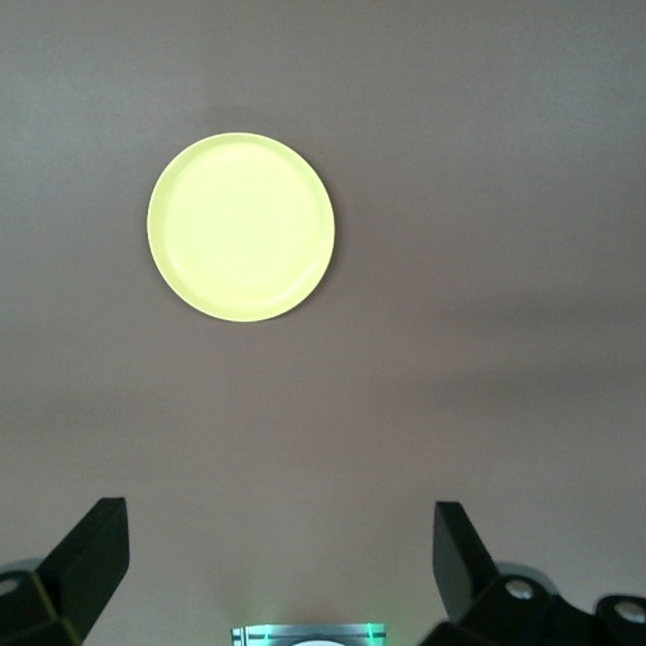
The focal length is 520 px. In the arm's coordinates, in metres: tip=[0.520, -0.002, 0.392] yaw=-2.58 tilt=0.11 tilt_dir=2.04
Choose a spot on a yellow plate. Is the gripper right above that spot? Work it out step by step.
Yellow plate: at (241, 225)
Spot straight below the gripper: (310, 297)
Error right in the image: about -0.069 m
Error up in the image: about 0.076 m
Image right, in the arm's axes = (cos(yaw), sin(yaw)) = (cos(-2.58), sin(-2.58)) = (-0.846, -0.533)
Image up, in the arm's axes = (-sin(yaw), cos(yaw)) = (0.533, -0.846)
Move = error right * image right + error up * image up = -0.069 * (-0.846, -0.533) + 0.076 * (0.533, -0.846) = (0.099, -0.028) m
New position = tip + move = (0.520, -0.002) + (0.099, -0.028) = (0.619, -0.030) m
Length of the move = sqrt(0.099^2 + (-0.028)^2) = 0.103 m
Lined up (within 0.02 m)? 0.103 >= 0.02, so no
